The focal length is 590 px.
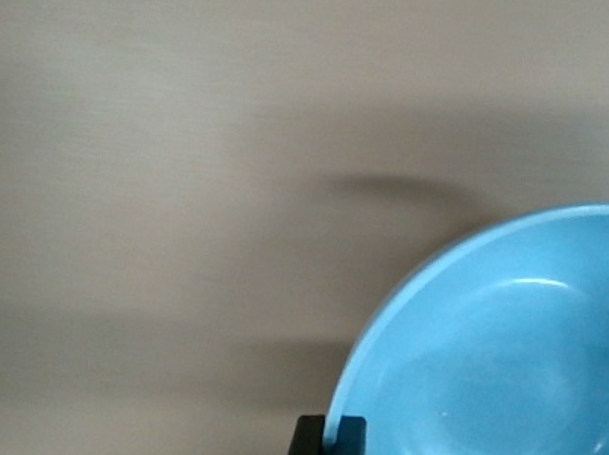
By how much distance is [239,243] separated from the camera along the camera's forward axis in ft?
0.67

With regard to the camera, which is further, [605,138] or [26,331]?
[26,331]

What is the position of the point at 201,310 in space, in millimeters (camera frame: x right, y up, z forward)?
(-35, -29, 208)

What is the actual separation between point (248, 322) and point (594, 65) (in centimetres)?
14.6

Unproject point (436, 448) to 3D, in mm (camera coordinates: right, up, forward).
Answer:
(44, -74, 191)

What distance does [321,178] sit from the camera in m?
0.20

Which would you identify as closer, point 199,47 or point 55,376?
point 199,47

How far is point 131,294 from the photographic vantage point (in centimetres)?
20.8

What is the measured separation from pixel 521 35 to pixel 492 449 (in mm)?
138

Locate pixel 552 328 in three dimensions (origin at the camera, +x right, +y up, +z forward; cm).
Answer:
(8.1, -3.3, 18.4)

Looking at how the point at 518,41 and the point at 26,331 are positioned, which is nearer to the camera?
the point at 518,41

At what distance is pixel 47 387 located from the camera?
215mm

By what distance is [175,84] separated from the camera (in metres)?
0.20

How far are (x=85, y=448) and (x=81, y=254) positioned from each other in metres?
0.07

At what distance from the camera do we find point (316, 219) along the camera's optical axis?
0.20 meters

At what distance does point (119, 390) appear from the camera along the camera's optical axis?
0.21 metres

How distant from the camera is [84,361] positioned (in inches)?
8.39

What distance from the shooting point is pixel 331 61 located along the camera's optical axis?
0.628 ft

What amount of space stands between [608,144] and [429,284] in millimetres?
82

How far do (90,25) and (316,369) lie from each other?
0.14 m

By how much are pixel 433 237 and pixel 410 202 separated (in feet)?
0.05
